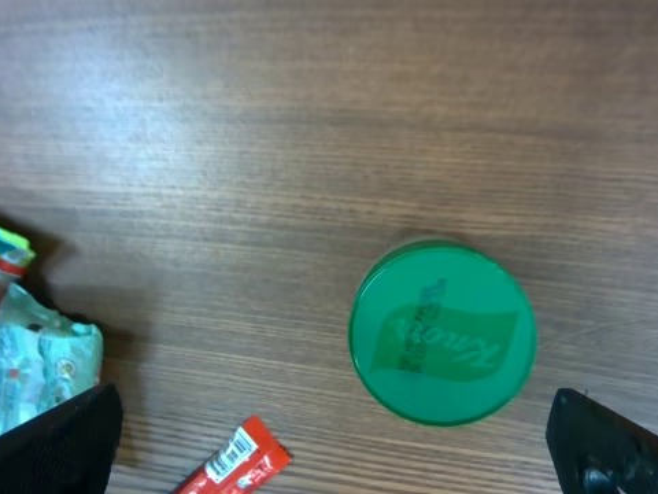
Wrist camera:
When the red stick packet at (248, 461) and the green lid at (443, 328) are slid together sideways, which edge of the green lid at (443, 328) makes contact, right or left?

left

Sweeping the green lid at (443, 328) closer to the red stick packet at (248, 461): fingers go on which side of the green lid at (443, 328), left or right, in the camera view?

right

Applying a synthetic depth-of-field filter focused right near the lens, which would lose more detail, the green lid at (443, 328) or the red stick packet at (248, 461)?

the red stick packet

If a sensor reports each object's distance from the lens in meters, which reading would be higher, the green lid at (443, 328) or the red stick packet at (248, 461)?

the red stick packet

